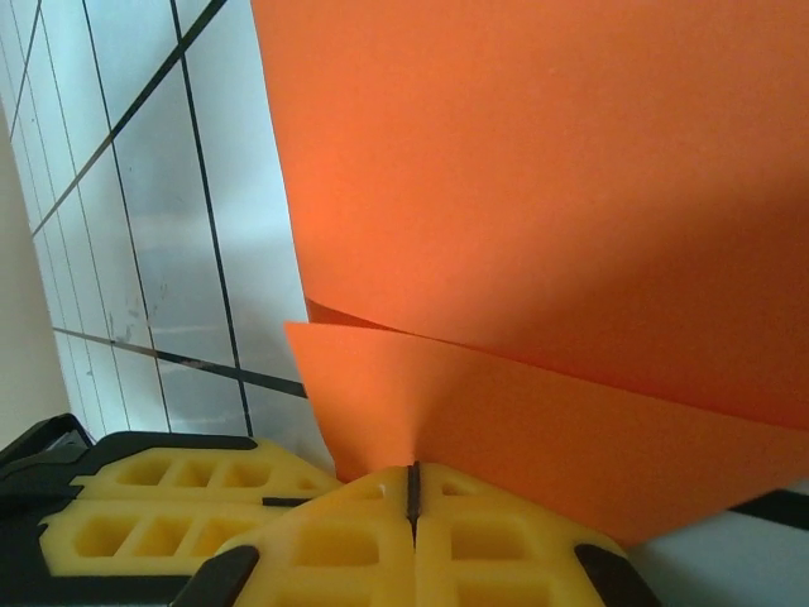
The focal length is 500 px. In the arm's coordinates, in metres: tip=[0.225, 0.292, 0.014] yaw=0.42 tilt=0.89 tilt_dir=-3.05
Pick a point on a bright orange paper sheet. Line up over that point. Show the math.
Bright orange paper sheet: pixel (625, 462)
Going straight down, the gripper lands at: (420, 490)
Gap right in the picture ~ 0.038 m
Gap up in the picture ~ 0.020 m
Picture right, in the arm's axes = (cos(yaw), sin(yaw)) = (cos(0.42), sin(0.42)) = (0.913, 0.408)
Picture up, in the arm's axes = (-sin(yaw), cos(yaw)) = (-0.408, 0.913)
Move = gap right * picture right + gap up * picture up = 0.038 * (0.913, 0.408) + 0.020 * (-0.408, 0.913) = (0.027, 0.034) m
New position = tip + move = (0.225, 0.292) + (0.027, 0.034) = (0.252, 0.326) m
Distance to move = sqrt(0.027**2 + 0.034**2) = 0.043 m
Lined up already (within 0.02 m)? 0.043 >= 0.02, so no
